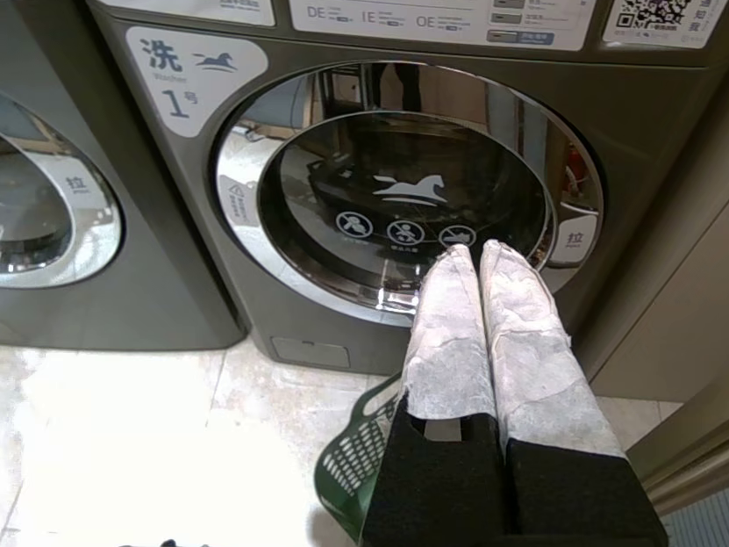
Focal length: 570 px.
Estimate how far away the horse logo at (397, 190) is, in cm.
74.4
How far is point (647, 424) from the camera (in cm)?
124.9
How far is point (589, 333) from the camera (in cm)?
112.2
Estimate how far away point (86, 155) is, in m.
0.759
